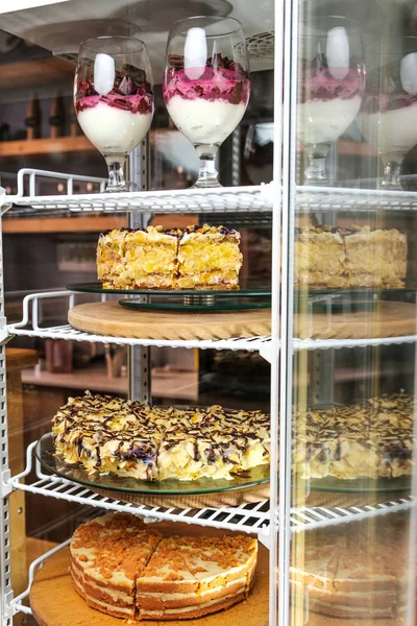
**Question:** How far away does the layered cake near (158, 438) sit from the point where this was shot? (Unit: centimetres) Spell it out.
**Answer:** One hundred twenty-two centimetres

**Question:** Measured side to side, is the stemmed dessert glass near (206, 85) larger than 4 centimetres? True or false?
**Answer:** True

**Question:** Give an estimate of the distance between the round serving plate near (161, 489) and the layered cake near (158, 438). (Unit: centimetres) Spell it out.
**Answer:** Nine centimetres

